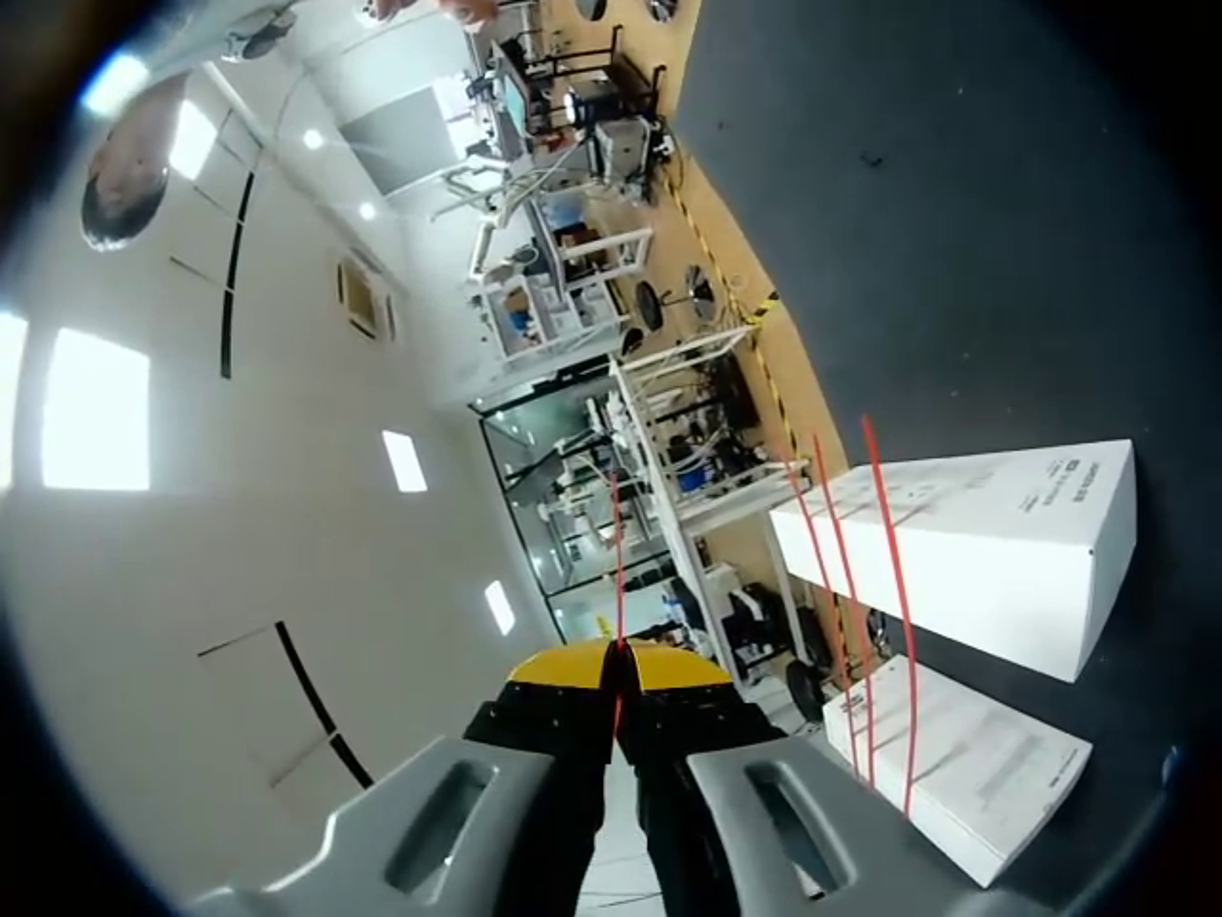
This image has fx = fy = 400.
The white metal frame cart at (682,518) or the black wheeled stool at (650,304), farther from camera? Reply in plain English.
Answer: I'd go with the black wheeled stool.
